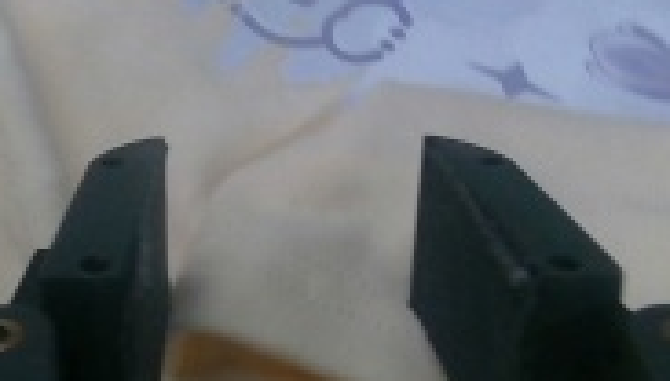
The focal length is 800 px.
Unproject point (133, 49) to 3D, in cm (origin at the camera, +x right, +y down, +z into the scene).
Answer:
(-4.0, -2.8, 15.1)

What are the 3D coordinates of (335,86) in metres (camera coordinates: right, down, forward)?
(-0.001, -0.020, 0.156)

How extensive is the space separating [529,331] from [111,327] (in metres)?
0.037

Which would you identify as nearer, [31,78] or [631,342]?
[631,342]

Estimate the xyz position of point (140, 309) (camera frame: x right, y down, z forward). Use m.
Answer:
(-0.019, 0.011, 0.075)

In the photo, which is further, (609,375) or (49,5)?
(49,5)

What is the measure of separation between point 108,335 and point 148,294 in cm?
1.0

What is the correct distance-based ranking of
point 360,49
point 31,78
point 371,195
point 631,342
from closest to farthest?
point 631,342 < point 371,195 < point 31,78 < point 360,49

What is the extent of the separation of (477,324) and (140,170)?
0.132 ft

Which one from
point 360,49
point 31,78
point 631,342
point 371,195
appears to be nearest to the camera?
point 631,342

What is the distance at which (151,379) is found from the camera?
0.265 feet

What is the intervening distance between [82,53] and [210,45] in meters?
0.025

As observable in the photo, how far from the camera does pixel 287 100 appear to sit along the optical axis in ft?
0.497

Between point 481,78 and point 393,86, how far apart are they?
0.023 m

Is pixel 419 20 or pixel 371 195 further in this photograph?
pixel 419 20

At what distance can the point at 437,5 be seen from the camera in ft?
0.577

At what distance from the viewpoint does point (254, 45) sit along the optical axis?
0.519 feet

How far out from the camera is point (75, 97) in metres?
0.141

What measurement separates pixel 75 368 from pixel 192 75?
0.290 feet

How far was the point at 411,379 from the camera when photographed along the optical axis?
0.311 feet

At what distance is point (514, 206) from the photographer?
0.085 metres

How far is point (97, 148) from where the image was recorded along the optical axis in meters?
0.136

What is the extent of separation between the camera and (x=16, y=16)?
0.149m
